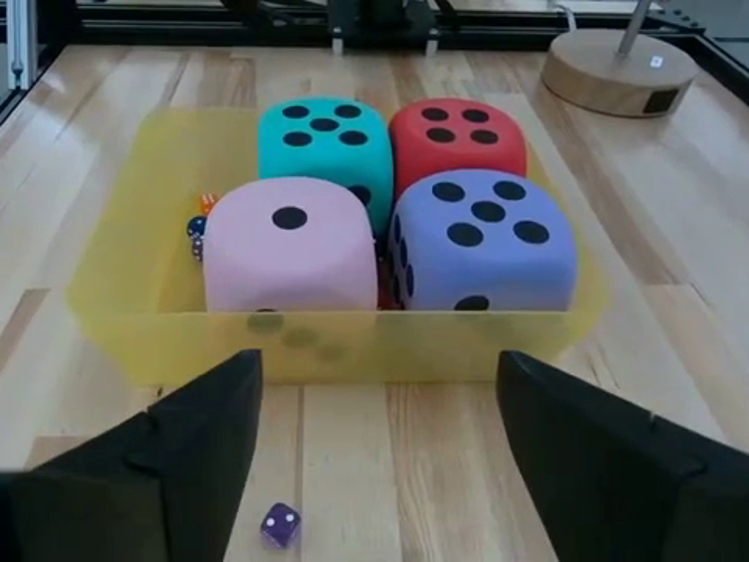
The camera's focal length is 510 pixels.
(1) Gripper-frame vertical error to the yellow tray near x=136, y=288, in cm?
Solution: In the gripper frame, the vertical correction needed to align with the yellow tray near x=136, y=288 is 5.1 cm down.
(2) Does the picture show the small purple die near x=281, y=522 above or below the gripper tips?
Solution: The small purple die near x=281, y=522 appears below the gripper tips in the picture.
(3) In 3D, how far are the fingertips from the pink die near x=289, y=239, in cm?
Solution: 13.4 cm in a straight line.
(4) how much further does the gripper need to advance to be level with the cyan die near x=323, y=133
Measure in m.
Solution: 0.215 m forward.
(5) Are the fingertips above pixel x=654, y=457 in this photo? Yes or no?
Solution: Yes.
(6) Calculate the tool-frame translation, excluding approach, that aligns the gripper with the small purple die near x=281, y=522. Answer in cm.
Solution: Move 3.3 cm to the left and 11.5 cm down.
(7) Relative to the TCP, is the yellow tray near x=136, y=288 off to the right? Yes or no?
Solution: No.
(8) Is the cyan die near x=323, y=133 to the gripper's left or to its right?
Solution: Pretty sure it's left.
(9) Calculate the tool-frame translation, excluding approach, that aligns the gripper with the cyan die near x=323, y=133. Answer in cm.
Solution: The sideways and vertical offset from the gripper's axis to the cyan die near x=323, y=133 is 1.7 cm to the left and 3.3 cm up.
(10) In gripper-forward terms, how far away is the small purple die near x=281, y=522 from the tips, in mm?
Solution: Roughly 70 mm.
